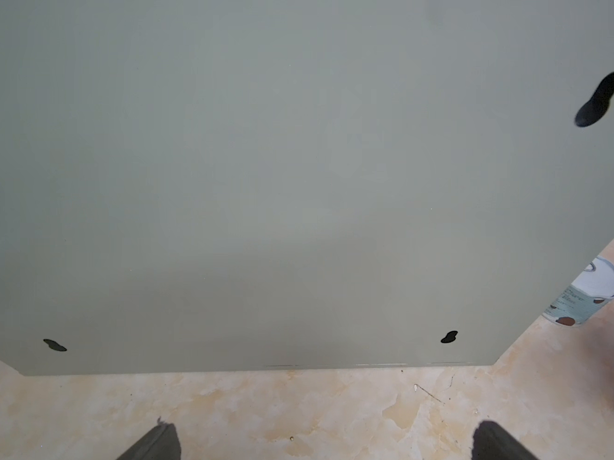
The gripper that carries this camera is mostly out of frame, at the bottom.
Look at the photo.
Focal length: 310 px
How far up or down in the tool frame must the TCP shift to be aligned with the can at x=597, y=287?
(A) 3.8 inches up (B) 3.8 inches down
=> (B) 3.8 inches down
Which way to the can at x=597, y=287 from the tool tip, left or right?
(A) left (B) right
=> (B) right
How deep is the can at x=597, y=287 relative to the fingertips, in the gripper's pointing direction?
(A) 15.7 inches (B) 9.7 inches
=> (B) 9.7 inches
